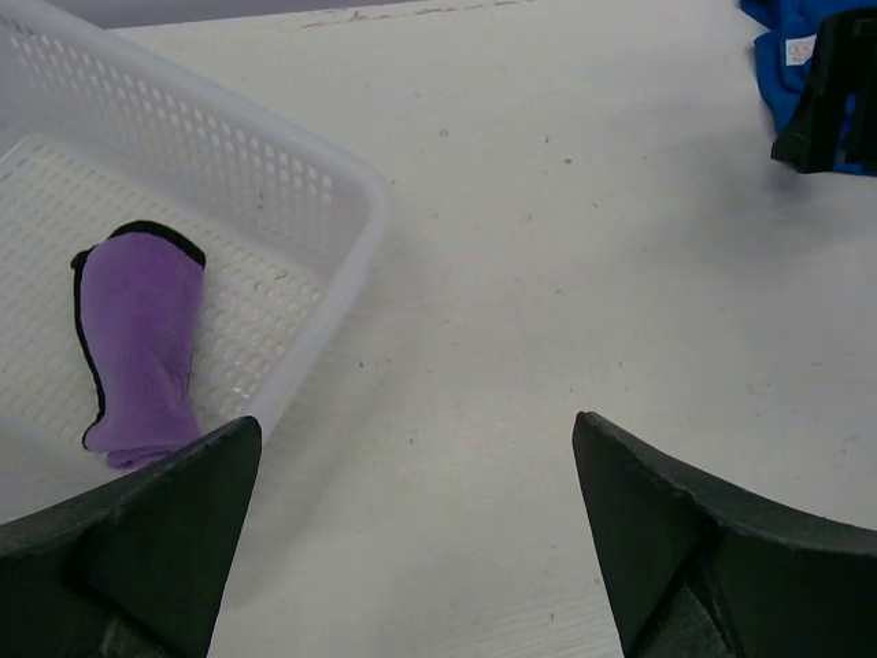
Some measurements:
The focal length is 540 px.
In the photo, the small soft purple microfibre towel at pixel column 139, row 284 is found to the left of the gripper.
